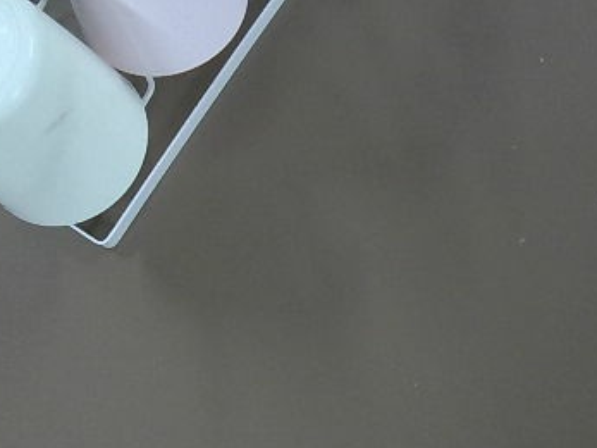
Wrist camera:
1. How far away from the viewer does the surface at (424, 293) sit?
Maybe 0.41m.
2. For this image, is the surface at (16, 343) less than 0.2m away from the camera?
nope
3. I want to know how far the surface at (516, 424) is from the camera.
Its depth is about 0.39m.
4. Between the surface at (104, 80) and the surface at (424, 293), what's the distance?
Somewhere around 0.19m.
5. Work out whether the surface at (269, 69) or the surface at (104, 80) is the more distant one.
Looks like the surface at (269, 69).
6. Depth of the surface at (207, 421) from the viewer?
About 0.40m from the camera.
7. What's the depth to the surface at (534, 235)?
It's 0.41m away.
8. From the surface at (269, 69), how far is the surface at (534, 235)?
Approximately 0.16m.
